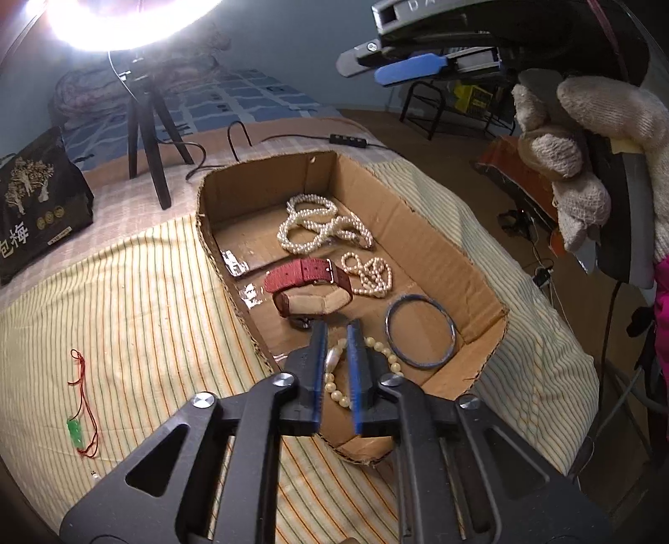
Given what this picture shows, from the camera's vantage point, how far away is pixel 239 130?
0.43m

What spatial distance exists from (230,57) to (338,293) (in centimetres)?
156.9

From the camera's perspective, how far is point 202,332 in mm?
184

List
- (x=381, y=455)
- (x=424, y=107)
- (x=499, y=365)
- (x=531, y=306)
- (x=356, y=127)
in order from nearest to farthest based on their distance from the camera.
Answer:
1. (x=381, y=455)
2. (x=499, y=365)
3. (x=531, y=306)
4. (x=356, y=127)
5. (x=424, y=107)

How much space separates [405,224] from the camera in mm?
246

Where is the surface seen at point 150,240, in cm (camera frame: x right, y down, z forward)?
(-19.7, -2.5, 22.3)

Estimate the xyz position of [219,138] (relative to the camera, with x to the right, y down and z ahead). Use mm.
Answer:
(-213, -232, 404)

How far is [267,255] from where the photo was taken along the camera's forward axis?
238 mm

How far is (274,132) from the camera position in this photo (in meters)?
0.44

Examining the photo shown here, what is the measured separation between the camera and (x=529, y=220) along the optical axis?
0.95m

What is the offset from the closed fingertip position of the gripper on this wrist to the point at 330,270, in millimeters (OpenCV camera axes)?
(-2, -31, 43)

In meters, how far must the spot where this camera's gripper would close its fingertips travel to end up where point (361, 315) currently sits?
0.09

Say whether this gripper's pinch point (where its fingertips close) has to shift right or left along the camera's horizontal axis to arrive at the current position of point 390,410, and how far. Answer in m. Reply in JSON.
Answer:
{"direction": "right", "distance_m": 0.018}

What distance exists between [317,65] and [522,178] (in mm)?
1484

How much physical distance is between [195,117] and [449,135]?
1985mm

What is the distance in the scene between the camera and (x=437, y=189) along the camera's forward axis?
38.5 cm

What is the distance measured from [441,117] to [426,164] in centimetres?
108.8

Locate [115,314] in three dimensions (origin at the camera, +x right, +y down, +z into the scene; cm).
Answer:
(-20.3, 4.6, 17.1)

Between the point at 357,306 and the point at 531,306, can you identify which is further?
the point at 531,306

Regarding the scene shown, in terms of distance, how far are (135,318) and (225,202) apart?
147mm

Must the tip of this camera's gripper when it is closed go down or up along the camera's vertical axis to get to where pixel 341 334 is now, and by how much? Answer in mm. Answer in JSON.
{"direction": "down", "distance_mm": 21}

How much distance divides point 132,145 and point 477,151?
2199 mm

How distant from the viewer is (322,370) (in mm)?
87

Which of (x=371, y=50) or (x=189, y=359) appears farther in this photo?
(x=189, y=359)

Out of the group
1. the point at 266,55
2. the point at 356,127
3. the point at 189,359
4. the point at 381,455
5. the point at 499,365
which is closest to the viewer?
the point at 381,455

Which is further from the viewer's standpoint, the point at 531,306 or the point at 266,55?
the point at 266,55

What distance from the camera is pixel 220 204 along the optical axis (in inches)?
9.54
